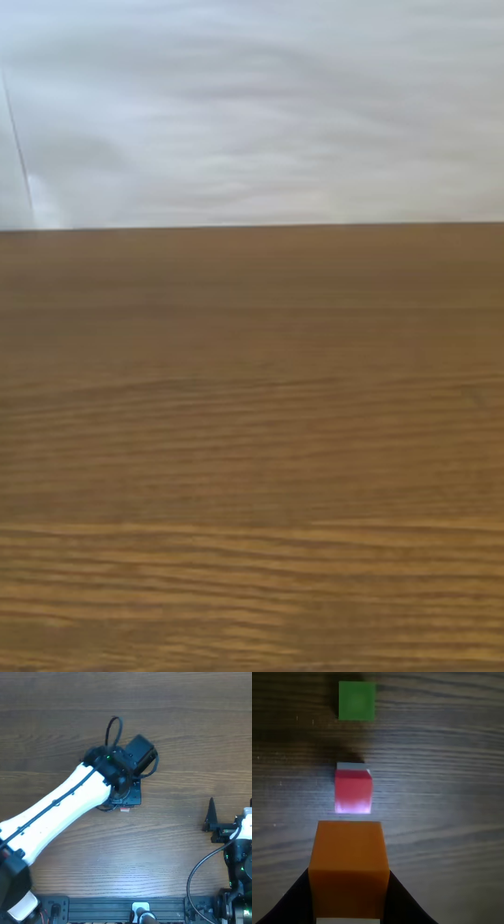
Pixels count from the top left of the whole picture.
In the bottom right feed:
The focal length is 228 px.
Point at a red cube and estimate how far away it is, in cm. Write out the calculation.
Pixel: (353, 791)
Endpoints: (334, 788), (373, 788)
Apparent size = 373 − 334 = 39 px
Real size ≈ 2.6 cm
Depth = focal length × real size ÷ apparent size = 228 × 2.6 ÷ 39 = 15.2 cm
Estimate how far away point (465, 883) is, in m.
0.251
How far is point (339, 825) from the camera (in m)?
0.091
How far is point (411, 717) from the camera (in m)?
0.190
